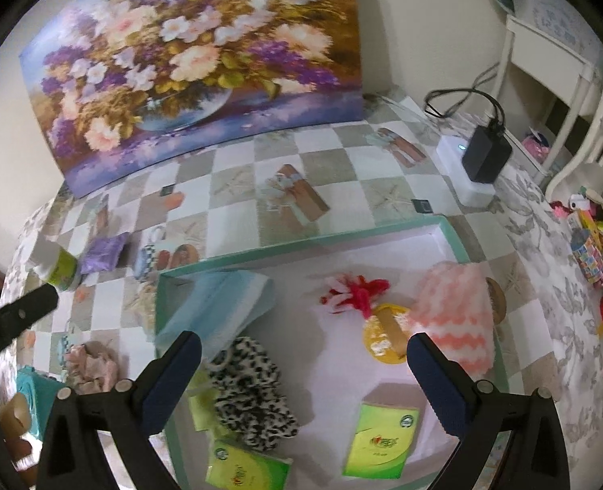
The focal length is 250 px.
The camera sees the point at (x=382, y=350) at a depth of 17.6cm.
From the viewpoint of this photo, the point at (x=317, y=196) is 28.2cm away.
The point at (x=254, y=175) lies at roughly 31.0cm from the camera.
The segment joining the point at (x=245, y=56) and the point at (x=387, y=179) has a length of 26.7cm.
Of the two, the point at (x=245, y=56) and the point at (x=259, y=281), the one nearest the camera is the point at (x=259, y=281).
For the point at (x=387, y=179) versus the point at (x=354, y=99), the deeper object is the point at (x=354, y=99).
